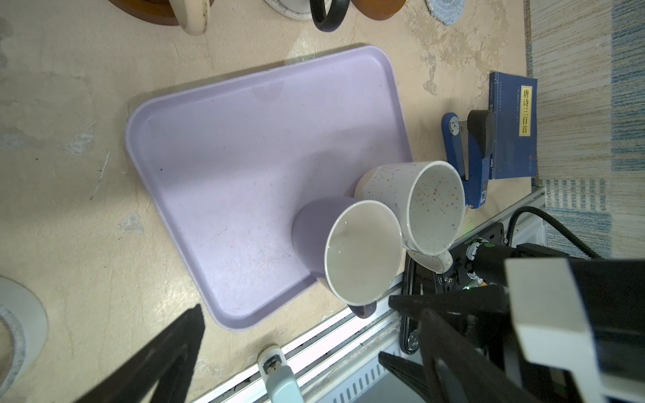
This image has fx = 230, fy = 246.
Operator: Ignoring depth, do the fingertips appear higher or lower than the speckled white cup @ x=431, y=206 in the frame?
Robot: The fingertips are lower in the frame.
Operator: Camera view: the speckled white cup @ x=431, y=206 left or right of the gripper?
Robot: right
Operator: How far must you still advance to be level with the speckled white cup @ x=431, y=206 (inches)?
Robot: It's 6.7 inches.
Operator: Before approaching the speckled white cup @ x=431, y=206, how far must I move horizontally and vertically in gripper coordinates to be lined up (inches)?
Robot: Shift 5.5 inches to the right and 1.7 inches down.
